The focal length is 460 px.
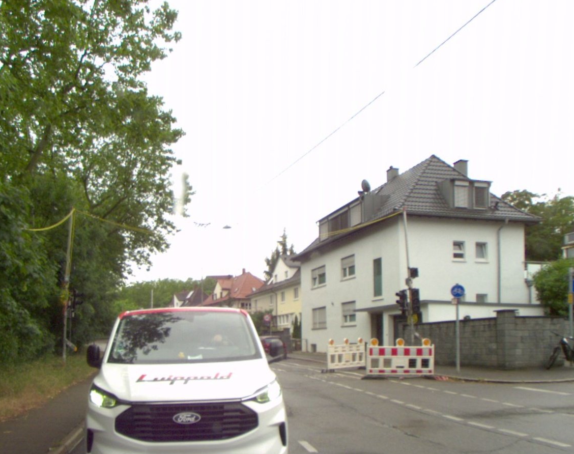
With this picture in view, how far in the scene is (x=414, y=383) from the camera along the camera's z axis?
1474cm

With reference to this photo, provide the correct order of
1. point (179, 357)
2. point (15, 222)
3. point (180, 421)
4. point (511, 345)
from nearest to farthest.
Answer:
point (180, 421) < point (179, 357) < point (15, 222) < point (511, 345)

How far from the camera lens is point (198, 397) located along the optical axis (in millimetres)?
3869

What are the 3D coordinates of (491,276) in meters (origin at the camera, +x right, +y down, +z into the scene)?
(10.89, 3.00, 28.07)

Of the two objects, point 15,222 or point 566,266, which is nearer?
point 15,222

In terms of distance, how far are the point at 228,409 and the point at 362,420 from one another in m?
5.73

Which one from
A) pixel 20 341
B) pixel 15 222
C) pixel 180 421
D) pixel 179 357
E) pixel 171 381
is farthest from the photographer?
pixel 20 341

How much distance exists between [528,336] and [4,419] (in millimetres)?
15467

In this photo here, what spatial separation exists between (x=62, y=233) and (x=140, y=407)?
16.2m

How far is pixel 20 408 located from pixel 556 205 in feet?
292

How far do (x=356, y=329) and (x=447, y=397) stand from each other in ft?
59.3

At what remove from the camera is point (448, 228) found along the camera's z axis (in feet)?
90.7

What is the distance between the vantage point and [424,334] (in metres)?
20.1

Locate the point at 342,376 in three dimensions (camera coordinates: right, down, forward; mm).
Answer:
(1902, 5303, 16403)

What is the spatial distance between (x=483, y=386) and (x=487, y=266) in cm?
1549

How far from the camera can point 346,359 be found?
1853 cm

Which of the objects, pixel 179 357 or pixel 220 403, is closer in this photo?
pixel 220 403

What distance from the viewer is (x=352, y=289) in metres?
30.2

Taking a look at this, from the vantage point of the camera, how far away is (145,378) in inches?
166

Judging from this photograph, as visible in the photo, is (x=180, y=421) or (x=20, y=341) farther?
(x=20, y=341)

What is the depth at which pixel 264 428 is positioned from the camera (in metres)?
3.79

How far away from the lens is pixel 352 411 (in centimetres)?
938

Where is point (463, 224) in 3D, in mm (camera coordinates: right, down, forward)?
(9199, 214, 28098)
